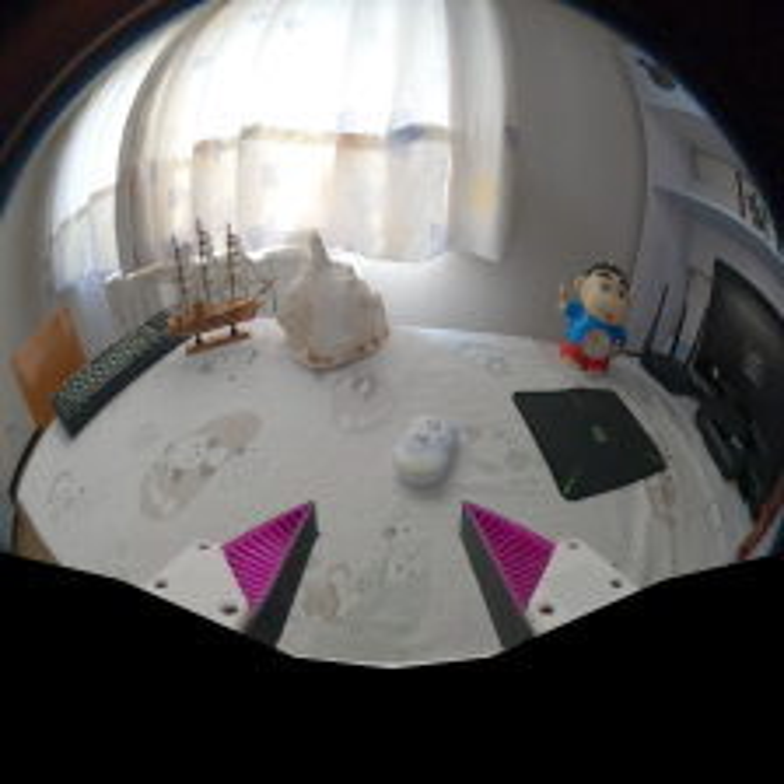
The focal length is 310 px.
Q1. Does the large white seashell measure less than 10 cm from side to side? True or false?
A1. false

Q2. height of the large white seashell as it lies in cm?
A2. ~13.7 cm

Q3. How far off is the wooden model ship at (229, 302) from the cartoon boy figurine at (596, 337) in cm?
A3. ~69.4 cm

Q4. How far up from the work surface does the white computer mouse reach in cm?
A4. ~2.7 cm

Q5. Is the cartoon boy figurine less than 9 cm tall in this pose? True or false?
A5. false

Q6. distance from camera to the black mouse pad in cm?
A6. ~36.5 cm

